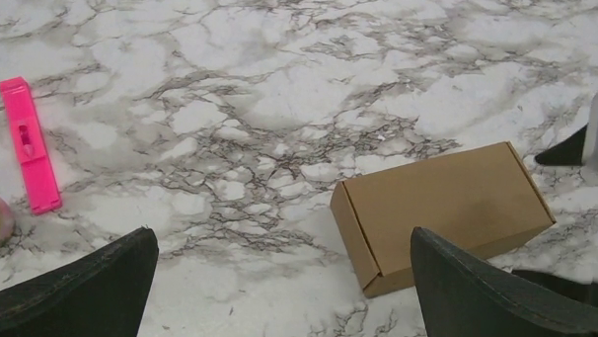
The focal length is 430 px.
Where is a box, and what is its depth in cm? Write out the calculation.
Location: (466, 195)
Edge pixels: (346, 244), (530, 179)
Apparent size = √((530 − 346)² + (244 − 179)²) = 195 px
Physical size ≈ 18.3 cm
Distance = focal length × physical size ÷ apparent size = 430 × 18.3 ÷ 195 = 40.4 cm
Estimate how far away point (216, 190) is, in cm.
42.2
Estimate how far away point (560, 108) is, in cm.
51.9
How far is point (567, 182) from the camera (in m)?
0.468
